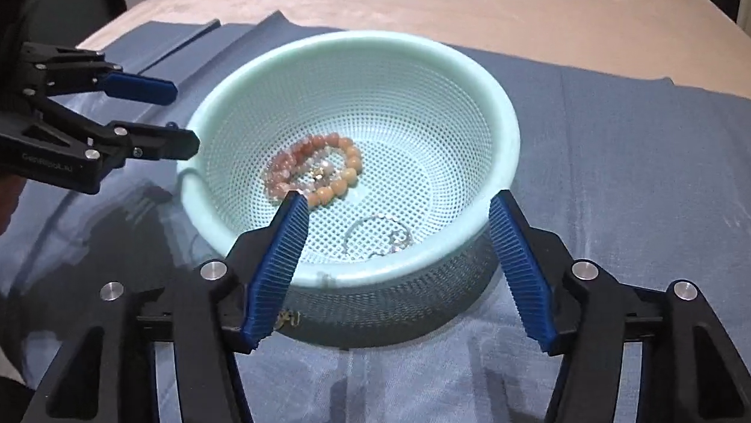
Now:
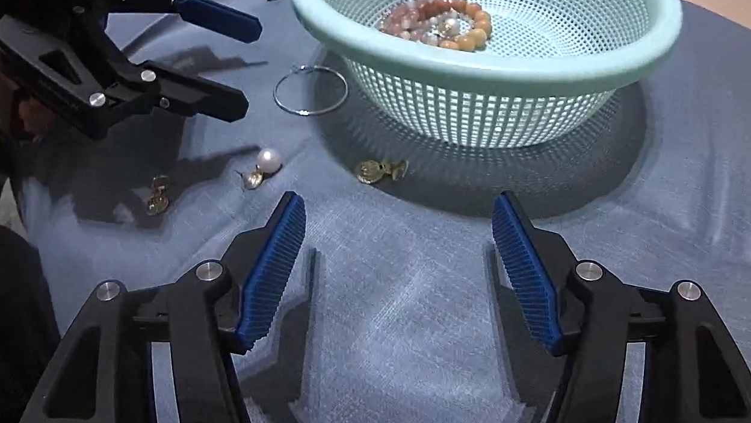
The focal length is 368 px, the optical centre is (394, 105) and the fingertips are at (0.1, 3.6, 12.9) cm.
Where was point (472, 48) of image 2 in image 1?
[344, 190]
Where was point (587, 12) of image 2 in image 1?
[448, 132]
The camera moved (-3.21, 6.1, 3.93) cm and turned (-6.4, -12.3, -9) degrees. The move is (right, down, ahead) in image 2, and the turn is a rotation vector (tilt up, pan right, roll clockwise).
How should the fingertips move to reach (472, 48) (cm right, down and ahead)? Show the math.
Same point in image 1: (344, 190)
Lens distortion: small
With the camera's turn undone = (344, 190) rotated by (6.4, 12.3, 9) degrees = (414, 145)
Parallax in y = 145 - 48 = 97 px
Pixels from centre = 145 - 105 = 40 px
Depth = (focal length · move down - pixels from centre · move ahead) / parallax = (368 · 6.1 - 40 · 3.93) / 97 = (2244.8 - 157.2) / 97 = 2087.6 / 97 = 21.5 cm
Right of the camera = (x - centre x) · depth / focal length = (472 - 394) · 21.5 / 368 = 4.6 cm
Down from the camera = (y - centre y) · depth / focal length = (48 - 105) · 21.5 / 368 = -3.3 cm
Offset = (right, down, depth) - fingertips = (4.6, -3.3, 21.5) - (0.1, 3.6, 12.9) = (4.5, -6.9, 8.6) cm
Would the fingertips close on that exact spot? no
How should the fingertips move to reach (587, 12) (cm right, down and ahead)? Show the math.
Same point in image 1: (448, 132)
Lens distortion: too large to triangulate
Depth by eye ≈ 20.4 cm
Right of the camera ≈ 12.2 cm
Down from the camera ≈ -5.9 cm
Offset = (right, down, depth) - fingertips = (12.2, -5.9, 20.4) - (0.1, 3.6, 12.9) = (12.1, -9.5, 7.5) cm
Would the fingertips close on that exact spot? no
